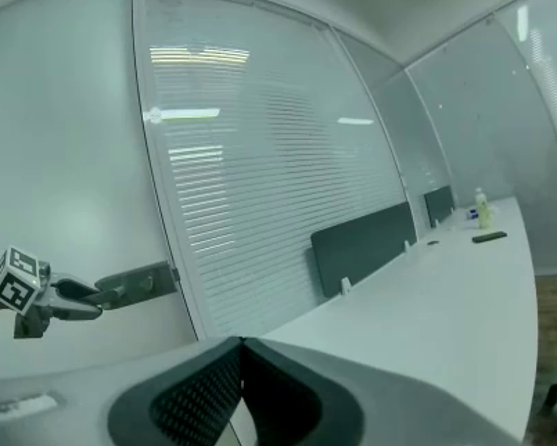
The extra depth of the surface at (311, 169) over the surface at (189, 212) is 26.5cm.
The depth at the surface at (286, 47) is 88.0cm.
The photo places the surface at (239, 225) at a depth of 60.4cm.
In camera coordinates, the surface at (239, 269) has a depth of 58.1cm.
